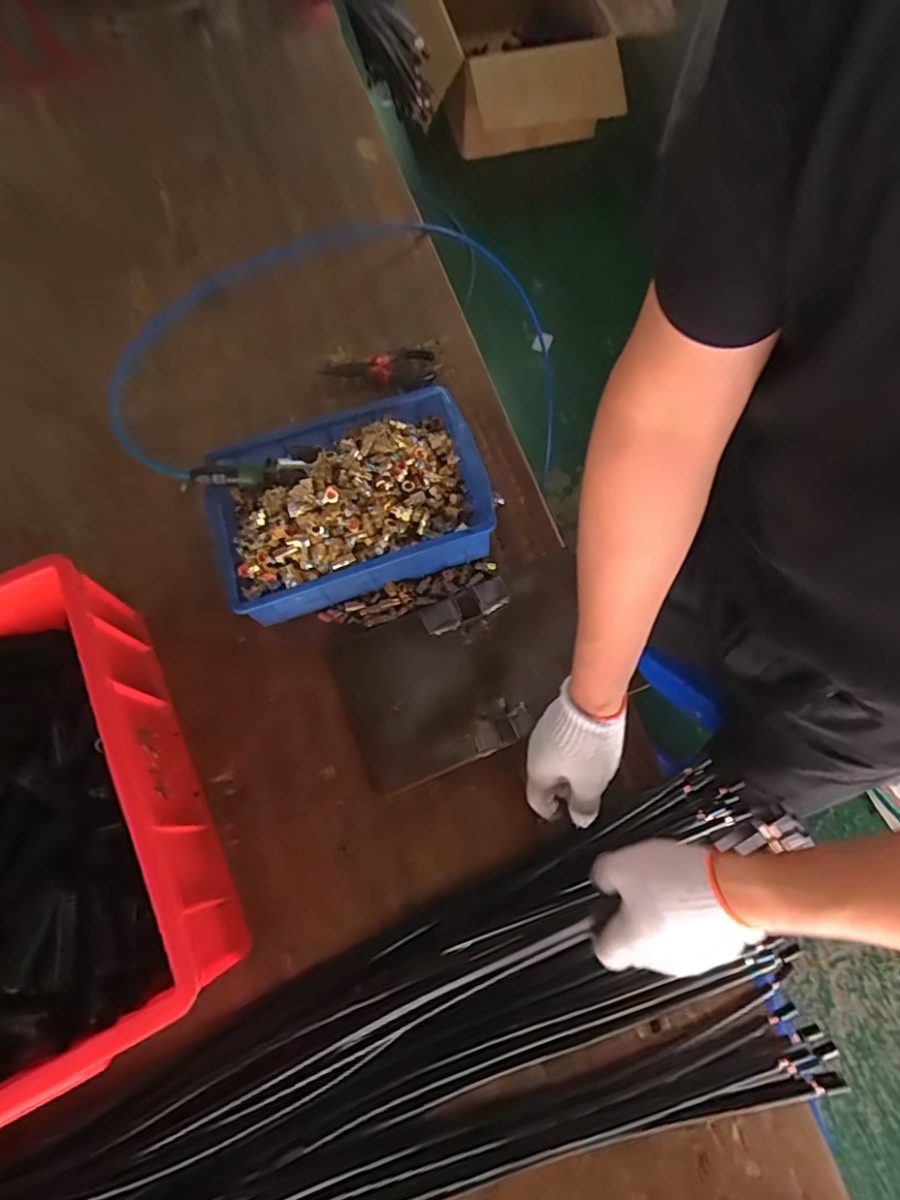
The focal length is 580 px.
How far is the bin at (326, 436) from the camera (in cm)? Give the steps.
Edges: (212, 545), (484, 462)
Real size ≈ 31.9 cm
Size in pixels = √((484 − 212)² + (545 − 462)²) = 284 px
Distance from the camera = focal length × real size ÷ size in pixels = 580 × 31.9 ÷ 284 = 65.1 cm
